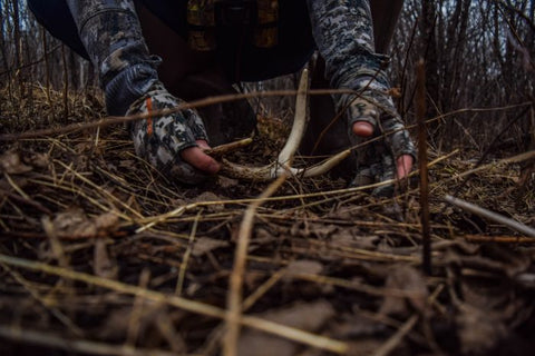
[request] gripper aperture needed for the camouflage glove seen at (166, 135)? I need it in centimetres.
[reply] 11.4 cm
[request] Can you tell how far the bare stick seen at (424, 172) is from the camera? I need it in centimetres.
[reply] 57.7 cm
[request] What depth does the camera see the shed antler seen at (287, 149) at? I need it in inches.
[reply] 37.3 in
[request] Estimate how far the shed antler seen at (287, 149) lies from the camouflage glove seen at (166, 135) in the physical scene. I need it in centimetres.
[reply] 21.8 cm
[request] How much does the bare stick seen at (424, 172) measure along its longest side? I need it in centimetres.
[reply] 22.7 cm
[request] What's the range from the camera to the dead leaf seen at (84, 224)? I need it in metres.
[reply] 0.615 m
